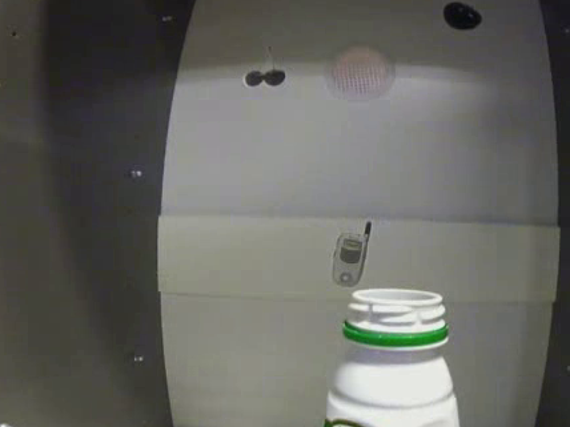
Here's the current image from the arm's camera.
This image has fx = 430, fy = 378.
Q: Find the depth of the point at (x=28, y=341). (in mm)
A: 197 millimetres
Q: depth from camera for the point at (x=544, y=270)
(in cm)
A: 31.3 centimetres
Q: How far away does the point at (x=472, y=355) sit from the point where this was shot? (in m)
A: 0.316 metres
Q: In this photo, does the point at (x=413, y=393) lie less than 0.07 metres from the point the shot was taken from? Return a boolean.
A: false
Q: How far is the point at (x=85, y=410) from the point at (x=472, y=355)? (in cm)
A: 30.9 centimetres
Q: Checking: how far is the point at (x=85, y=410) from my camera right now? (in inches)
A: 9.3 inches
